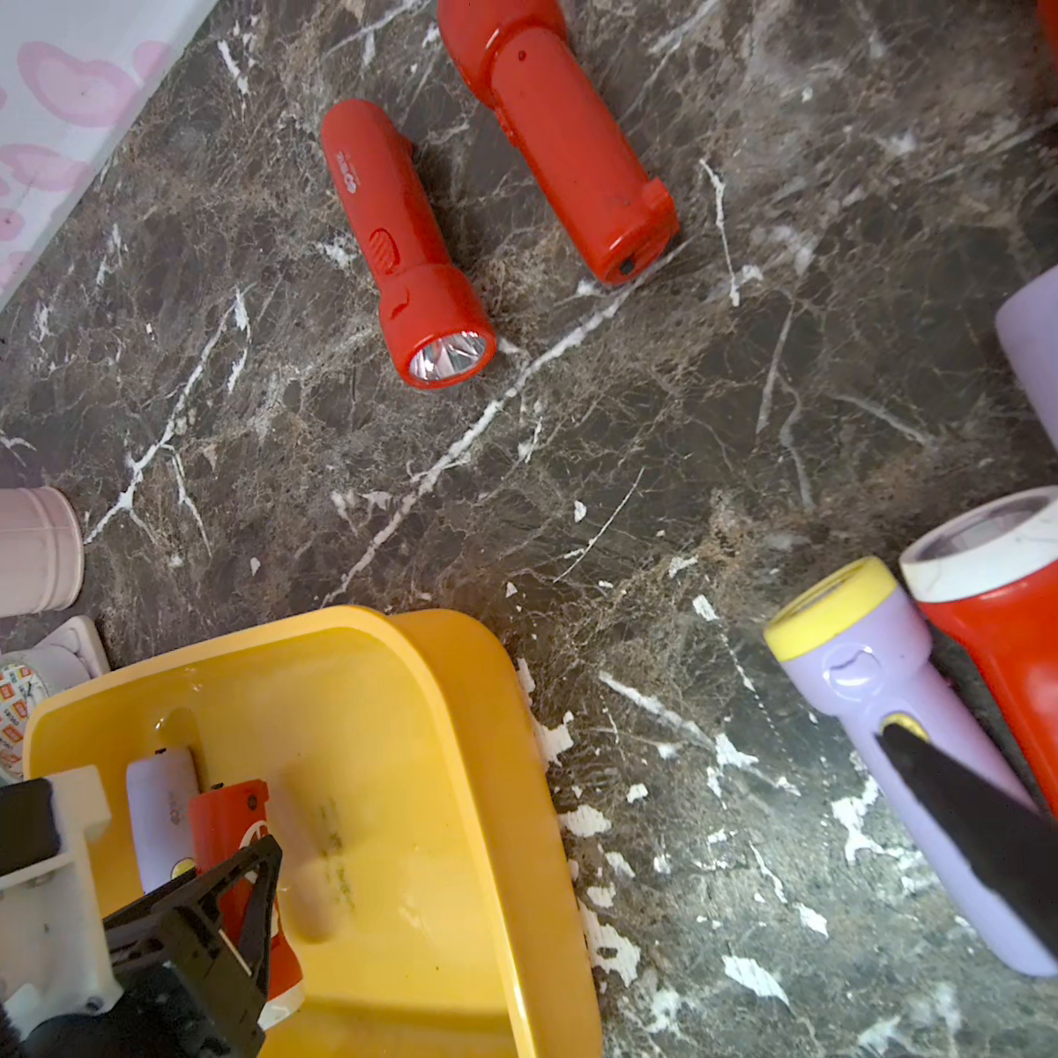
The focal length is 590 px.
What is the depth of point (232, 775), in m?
0.379
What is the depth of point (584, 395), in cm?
26.0
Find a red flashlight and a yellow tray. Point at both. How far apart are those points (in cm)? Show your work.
Red flashlight: at (508, 38), depth ≈ 23.6 cm
Yellow tray: at (355, 707), depth ≈ 33.2 cm
Offset across the image ≈ 29.3 cm
Depth offset = 33.2 - 23.6 = 9.6 cm
Distance = sqrt(offset across the image^2 + depth offset^2) = sqrt(29.3^2 + 9.6^2) = 30.8 cm
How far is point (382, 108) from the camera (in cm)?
30.0
